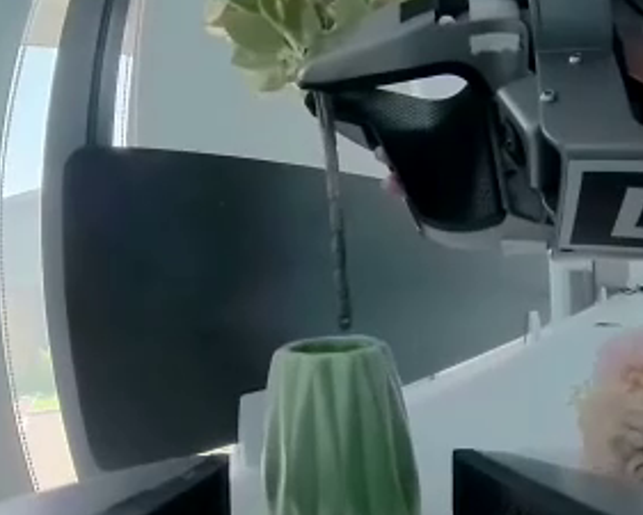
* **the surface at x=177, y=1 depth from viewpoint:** 0.514 m
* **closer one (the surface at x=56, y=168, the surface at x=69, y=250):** The surface at x=69, y=250
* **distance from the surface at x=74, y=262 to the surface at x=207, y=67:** 0.462 m
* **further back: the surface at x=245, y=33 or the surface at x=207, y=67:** The surface at x=207, y=67
